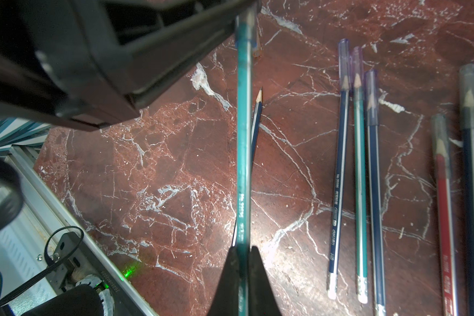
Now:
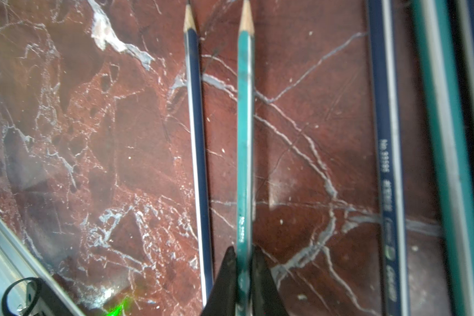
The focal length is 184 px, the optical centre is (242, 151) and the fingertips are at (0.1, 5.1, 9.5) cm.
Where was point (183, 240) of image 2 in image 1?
[224, 211]
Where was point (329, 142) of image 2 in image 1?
[316, 171]
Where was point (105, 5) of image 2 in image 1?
[206, 68]
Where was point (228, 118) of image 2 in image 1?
[269, 148]
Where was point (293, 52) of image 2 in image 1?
[307, 128]
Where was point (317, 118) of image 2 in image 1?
[312, 159]
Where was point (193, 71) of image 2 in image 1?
[256, 121]
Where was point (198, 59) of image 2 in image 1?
[259, 116]
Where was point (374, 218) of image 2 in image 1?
[330, 209]
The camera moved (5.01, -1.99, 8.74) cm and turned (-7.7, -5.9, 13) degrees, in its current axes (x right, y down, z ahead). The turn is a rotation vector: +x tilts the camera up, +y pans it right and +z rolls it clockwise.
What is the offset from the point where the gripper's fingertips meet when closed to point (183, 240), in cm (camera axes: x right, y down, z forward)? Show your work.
Match in image 1: (224, 211)
Lens distortion: small
Corrected for the turn = (224, 211) rotated by (7.7, 5.9, -13) degrees = (254, 185)
Disparity in x = 254 - 183 = 71 px
Pixels from centre = 254 - 242 = 12 px
Depth = (focal length · move right - pixels from centre · move ahead) / disparity = (184 · 5.01 - 12 · 8.74) / 71 = (921.84 - 104.88) / 71 = 816.96 / 71 = 11.5 cm
Right of the camera ≈ -3.7 cm
Down from the camera ≈ 5.2 cm
From the fingertips = (right, down, depth) - fingertips = (-3.7, 5.2, 11.5) - (0.1, 5.1, 9.5) = (-3.8, 0.1, 2.0) cm
Between the fingers? no
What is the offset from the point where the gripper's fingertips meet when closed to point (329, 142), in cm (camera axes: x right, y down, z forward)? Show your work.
Match in image 1: (316, 171)
Lens distortion: small, but non-square pixels can throw off triangulation
Depth by eye ≈ 7.9 cm
Right of the camera = (x - centre x) · depth / focal length = (329 - 242) · 7.9 / 184 = 3.7 cm
Down from the camera = (y - centre y) · depth / focal length = (142 - 151) · 7.9 / 184 = -0.4 cm
From the fingertips = (right, down, depth) - fingertips = (3.7, -0.4, 7.9) - (0.1, 5.1, 9.5) = (3.6, -5.5, -1.6) cm
Between the fingers? no
